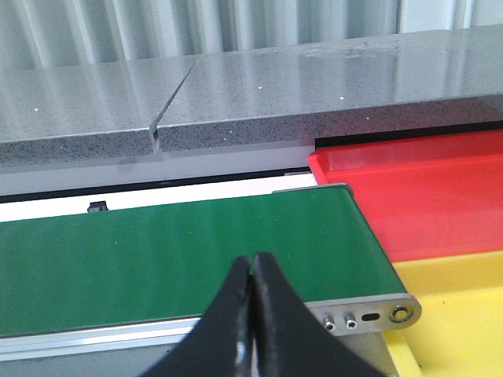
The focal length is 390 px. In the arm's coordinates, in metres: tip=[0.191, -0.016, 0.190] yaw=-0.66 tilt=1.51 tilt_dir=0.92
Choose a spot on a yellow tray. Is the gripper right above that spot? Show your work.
Yellow tray: at (456, 315)
Spot straight below the gripper: below the image
Offset right in the image: about 0.150 m
Offset up in the image: about 0.151 m
Image right, in the arm's axes = (cos(yaw), sin(yaw)) = (cos(-0.66), sin(-0.66)) = (0.790, -0.613)
Image up, in the arm's axes = (-sin(yaw), cos(yaw)) = (0.613, 0.790)
Move = offset right * image right + offset up * image up = 0.150 * (0.790, -0.613) + 0.151 * (0.613, 0.790) = (0.211, 0.027) m
New position = tip + move = (0.191, -0.016) + (0.211, 0.027) = (0.402, 0.011) m
Distance to move = sqrt(0.211^2 + 0.027^2) = 0.213 m
Lined up (within 0.02 m)? 0.213 >= 0.02, so no
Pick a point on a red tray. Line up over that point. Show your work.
Red tray: at (424, 197)
Spot straight below the gripper: below the image
Offset right in the image: about 0.197 m
Offset up in the image: about 0.336 m
Image right, in the arm's axes = (cos(yaw), sin(yaw)) = (cos(-0.66), sin(-0.66)) = (0.790, -0.613)
Image up, in the arm's axes = (-sin(yaw), cos(yaw)) = (0.613, 0.790)
Move = offset right * image right + offset up * image up = 0.197 * (0.790, -0.613) + 0.336 * (0.613, 0.790) = (0.362, 0.145) m
New position = tip + move = (0.191, -0.016) + (0.362, 0.145) = (0.553, 0.129) m
Distance to move = sqrt(0.362^2 + 0.145^2) = 0.390 m
Lined up already (within 0.02 m)? 0.390 >= 0.02, so no
